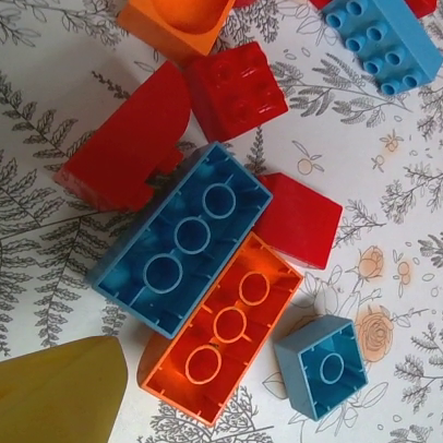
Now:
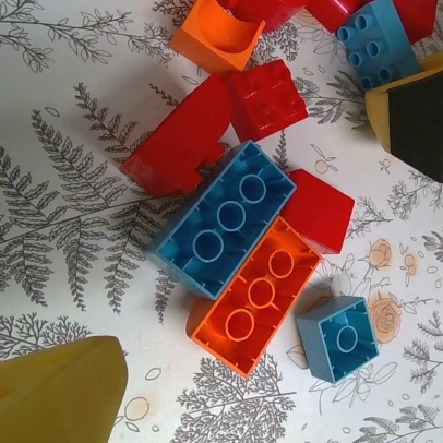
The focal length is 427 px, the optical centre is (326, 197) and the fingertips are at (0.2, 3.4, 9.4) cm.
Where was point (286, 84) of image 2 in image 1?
[261, 72]
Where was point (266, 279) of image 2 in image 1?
[235, 308]
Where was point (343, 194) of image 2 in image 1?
[328, 200]
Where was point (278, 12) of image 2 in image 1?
out of view
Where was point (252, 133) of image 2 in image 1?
[220, 132]
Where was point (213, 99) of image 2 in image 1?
[169, 93]
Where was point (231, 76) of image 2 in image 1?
[194, 63]
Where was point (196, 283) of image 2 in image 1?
[148, 320]
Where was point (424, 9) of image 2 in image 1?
out of view
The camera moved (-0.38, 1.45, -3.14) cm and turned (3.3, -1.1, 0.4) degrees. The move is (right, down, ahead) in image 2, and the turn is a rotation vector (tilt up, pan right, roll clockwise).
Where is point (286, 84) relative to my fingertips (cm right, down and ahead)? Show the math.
In image 1: (261, 72)
Lens distortion: small
Without the rotation = (261, 72) rotated by (-3.3, 1.1, -0.4) degrees = (270, 99)
Parallax in x = 270 − 286 = -16 px
Pixels from centre = 270 − 326 = -56 px
Depth = (focal length × move right − pixels from centre × move ahead) / parallax = (427 × (-0.38) − (-56) × (-3.14)) / (-16) = (-162.26 − 175.84) / (-16) = -338.1 / (-16) = 21.1 cm
Right of the camera = (x − centre x) × depth / focal length = (286 − 326) × 21.1 / 427 = -2.0 cm
Down from the camera = (y − centre y) × depth / focal length = (84 − 197) × 21.1 / 427 = -5.6 cm
From the fingertips = (right, down, depth) − fingertips = (-2.0, -5.6, 21.1) − (0.2, 3.4, 9.4) = (-2.2, -9.0, 11.7) cm
Between the fingers? no
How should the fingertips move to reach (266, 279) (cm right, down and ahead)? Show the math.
In image 1: (235, 308)
Lens distortion: small
Without the rotation = (235, 308) rotated by (-3.3, 1.1, -0.4) degrees = (243, 335)
Parallax in y = 335 − 279 = 56 px
Pixels from centre = 335 − 197 = 138 px
Depth = (focal length × move down − pixels from centre × move ahead) / parallax = (427 × 1.45 − 138 × (-3.14)) / 56 = (619.15 − (-433.32)) / 56 = 1052.47 / 56 = 18.8 cm
Right of the camera = (x − centre x) × depth / focal length = (266 − 326) × 18.8 / 427 = -2.6 cm
Down from the camera = (y − centre y) × depth / focal length = (279 − 197) × 18.8 / 427 = 3.6 cm
From the fingertips = (right, down, depth) − fingertips = (-2.6, 3.6, 18.8) − (0.2, 3.4, 9.4) = (-2.8, 0.2, 9.4) cm
Between the fingers? no
